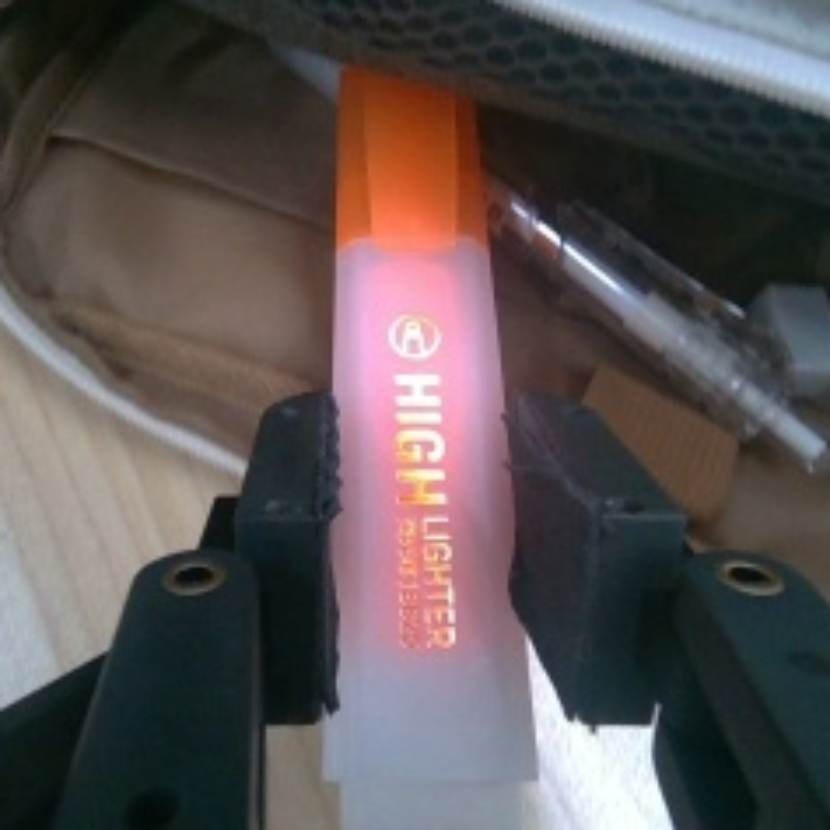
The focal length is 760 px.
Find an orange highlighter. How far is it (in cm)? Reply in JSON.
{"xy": [432, 751], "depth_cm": 7.2}
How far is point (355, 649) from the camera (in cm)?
7.6
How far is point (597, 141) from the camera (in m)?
0.151
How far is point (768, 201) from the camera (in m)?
0.145
